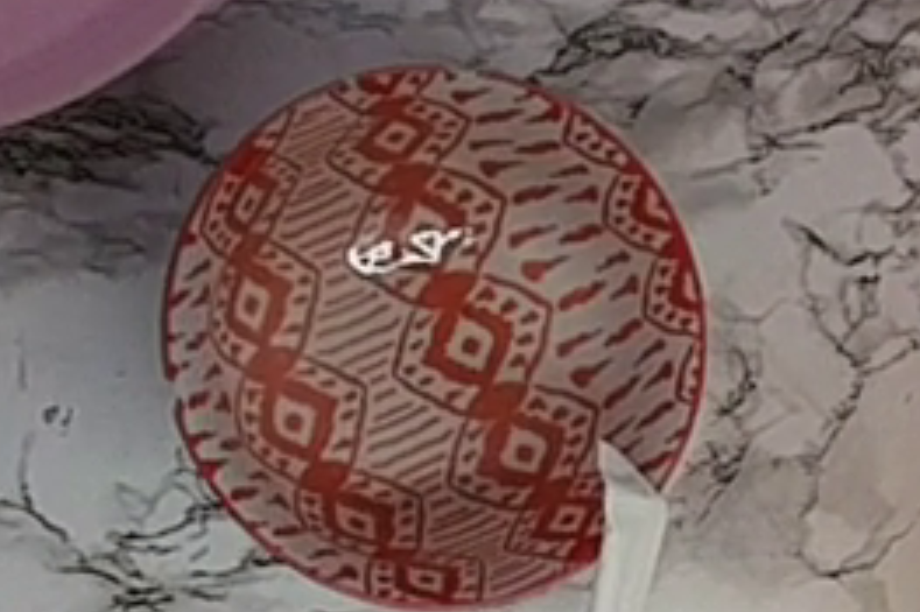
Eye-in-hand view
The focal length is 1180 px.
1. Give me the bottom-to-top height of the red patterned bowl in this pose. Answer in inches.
around 2.1 in
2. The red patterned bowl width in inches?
around 4.6 in
